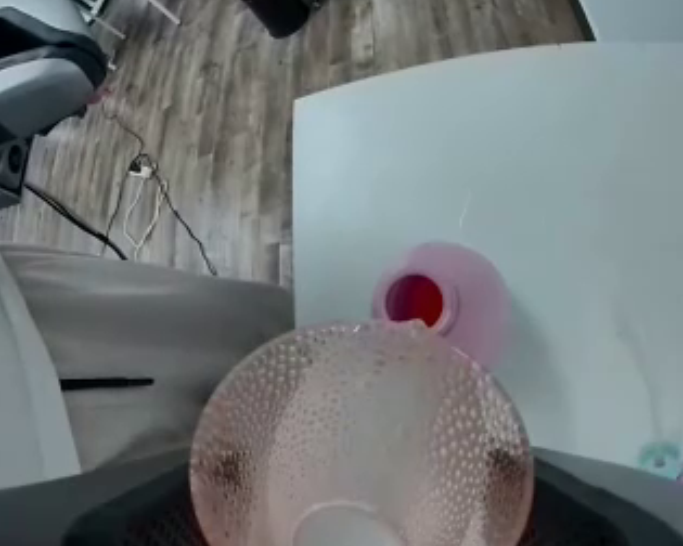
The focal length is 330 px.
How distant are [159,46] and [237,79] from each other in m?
1.06

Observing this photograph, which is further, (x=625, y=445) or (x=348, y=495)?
(x=625, y=445)

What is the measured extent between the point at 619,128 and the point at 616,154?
0.03 metres

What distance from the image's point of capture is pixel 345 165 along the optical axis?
1.003ft

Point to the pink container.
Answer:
(439, 302)

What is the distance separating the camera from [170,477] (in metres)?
0.06

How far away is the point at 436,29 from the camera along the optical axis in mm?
1134

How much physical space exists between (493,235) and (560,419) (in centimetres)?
15.5

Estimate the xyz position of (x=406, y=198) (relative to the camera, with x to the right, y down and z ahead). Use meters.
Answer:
(0.056, -0.065, 0.278)

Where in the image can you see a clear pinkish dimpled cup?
(356, 473)

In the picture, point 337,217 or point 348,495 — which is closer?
point 348,495

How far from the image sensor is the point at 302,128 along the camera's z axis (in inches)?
13.08

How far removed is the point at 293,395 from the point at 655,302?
27.0 centimetres

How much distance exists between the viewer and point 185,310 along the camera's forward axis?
1.217 ft

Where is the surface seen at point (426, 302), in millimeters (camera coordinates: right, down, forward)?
(31, 11, 116)

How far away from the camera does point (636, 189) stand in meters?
0.20

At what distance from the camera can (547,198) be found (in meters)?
0.23

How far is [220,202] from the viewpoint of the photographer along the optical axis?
1455mm

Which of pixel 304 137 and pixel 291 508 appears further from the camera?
pixel 304 137
